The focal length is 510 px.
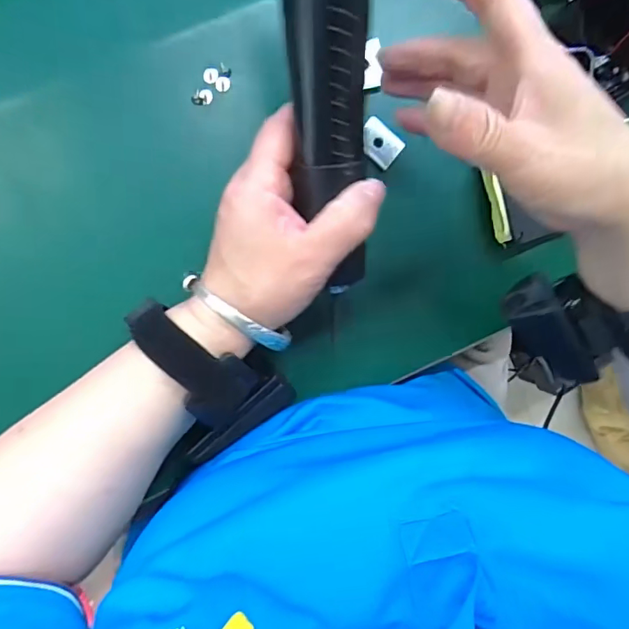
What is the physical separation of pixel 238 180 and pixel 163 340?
84 mm

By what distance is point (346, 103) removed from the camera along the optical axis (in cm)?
22.6

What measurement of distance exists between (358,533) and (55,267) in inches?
9.27

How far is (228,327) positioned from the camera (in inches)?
9.69

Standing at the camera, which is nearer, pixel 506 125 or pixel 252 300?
pixel 506 125

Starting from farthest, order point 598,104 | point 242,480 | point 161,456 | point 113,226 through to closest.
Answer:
point 113,226
point 161,456
point 242,480
point 598,104

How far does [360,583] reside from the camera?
19.8 cm

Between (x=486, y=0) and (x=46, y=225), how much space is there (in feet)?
0.863

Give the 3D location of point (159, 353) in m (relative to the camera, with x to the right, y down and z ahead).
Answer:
(-0.074, 0.019, 0.243)

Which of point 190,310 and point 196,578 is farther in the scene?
point 190,310

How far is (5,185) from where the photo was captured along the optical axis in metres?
0.295

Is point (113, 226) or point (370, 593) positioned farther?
point (113, 226)

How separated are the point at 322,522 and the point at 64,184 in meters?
0.245

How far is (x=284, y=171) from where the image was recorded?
241 mm

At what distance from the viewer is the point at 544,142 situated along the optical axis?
0.645ft

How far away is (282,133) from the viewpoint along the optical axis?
0.792ft

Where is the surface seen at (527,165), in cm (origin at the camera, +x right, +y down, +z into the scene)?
(8.3, -5.8, 19.7)

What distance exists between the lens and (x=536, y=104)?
20.2cm

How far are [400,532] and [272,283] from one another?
121mm

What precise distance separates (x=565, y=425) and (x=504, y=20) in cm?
53.0

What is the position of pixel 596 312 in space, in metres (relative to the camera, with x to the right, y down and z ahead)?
(0.145, -0.001, 0.261)

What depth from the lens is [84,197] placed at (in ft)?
1.023

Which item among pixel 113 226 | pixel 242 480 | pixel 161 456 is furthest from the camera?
pixel 113 226
